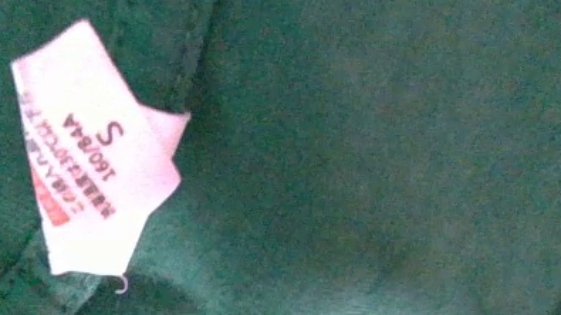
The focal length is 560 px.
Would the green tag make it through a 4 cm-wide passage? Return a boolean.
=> Not in view
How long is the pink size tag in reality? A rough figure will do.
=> 3 cm
